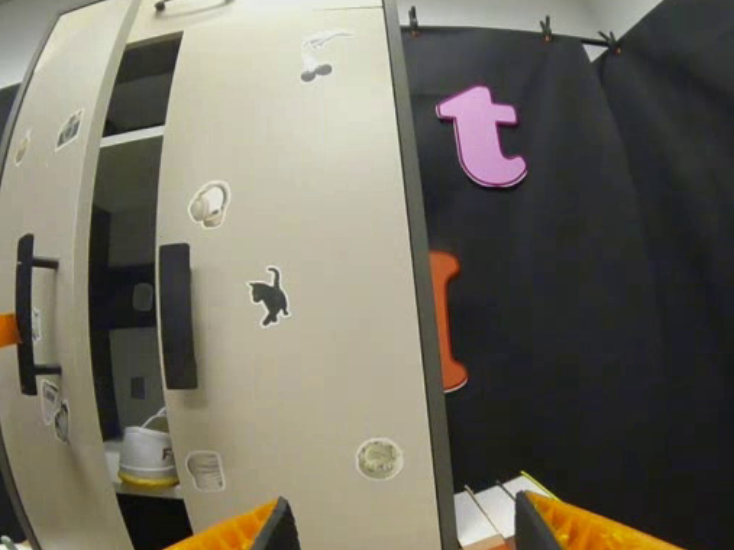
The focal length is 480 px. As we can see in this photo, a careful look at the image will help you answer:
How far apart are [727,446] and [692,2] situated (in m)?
1.105

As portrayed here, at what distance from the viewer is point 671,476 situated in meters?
0.774

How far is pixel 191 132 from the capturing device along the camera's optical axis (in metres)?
0.461

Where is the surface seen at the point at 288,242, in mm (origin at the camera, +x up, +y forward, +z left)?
(35, 433, 74)

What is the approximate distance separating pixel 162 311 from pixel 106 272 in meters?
0.483

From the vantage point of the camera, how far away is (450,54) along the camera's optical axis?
41.06 inches

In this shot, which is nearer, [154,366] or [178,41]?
[178,41]

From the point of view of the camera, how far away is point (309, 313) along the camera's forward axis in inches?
16.58

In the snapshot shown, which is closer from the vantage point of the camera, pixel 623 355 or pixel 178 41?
pixel 178 41

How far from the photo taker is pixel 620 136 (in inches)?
39.05

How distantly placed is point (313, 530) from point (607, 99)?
1256 mm

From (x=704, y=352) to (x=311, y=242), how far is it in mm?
838

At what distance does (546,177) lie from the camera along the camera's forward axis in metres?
0.964

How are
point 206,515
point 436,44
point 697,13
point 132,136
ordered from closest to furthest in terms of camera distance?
point 206,515 < point 132,136 < point 697,13 < point 436,44

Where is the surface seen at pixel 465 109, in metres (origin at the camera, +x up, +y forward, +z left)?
(0.440, 0.998, -0.224)

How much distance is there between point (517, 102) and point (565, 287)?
528mm

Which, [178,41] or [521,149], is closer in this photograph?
[178,41]

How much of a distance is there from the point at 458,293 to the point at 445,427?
54.9cm

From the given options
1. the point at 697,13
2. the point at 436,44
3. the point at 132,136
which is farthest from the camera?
the point at 436,44

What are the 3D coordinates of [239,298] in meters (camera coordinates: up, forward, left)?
(-0.025, 0.424, 0.120)

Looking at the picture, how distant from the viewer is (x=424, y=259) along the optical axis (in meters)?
0.429

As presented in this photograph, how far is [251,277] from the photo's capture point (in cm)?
42.8

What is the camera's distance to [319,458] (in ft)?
1.311
